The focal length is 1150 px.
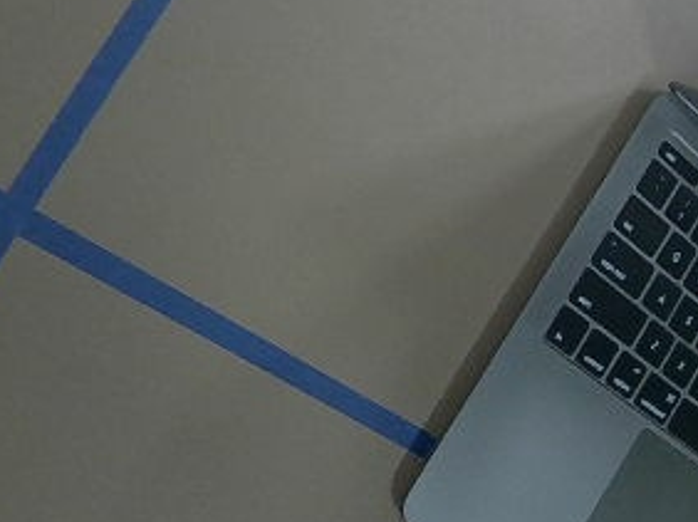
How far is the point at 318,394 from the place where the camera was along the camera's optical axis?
1.458ft

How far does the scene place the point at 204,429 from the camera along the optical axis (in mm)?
429

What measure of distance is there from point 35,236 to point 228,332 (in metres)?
0.075

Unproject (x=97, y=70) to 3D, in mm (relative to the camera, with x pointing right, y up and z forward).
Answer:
(-83, 64, 396)

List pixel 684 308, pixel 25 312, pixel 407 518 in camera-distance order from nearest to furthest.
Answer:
pixel 25 312, pixel 407 518, pixel 684 308

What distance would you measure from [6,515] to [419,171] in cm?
19.2

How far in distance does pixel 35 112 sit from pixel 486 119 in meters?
0.169

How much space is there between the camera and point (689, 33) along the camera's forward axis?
1.596 ft

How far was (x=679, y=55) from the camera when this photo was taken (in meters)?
0.486

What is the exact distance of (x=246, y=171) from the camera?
42.0 cm

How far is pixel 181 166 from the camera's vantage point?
412 millimetres

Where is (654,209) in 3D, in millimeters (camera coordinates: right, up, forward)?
(132, 23, 485)

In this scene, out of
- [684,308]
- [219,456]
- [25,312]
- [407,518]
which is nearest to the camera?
[25,312]

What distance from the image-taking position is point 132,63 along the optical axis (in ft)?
1.311

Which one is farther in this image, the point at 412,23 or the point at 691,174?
the point at 691,174

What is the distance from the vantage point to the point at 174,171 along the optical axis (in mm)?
411

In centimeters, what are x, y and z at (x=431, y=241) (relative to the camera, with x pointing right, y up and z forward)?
(3.3, 0.8, 45.3)

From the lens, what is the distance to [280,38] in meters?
0.418

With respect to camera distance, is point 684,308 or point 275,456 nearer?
point 275,456

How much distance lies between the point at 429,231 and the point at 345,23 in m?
0.087

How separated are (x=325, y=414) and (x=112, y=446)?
0.079 metres

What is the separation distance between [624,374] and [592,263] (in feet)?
0.176

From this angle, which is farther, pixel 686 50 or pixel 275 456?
pixel 686 50
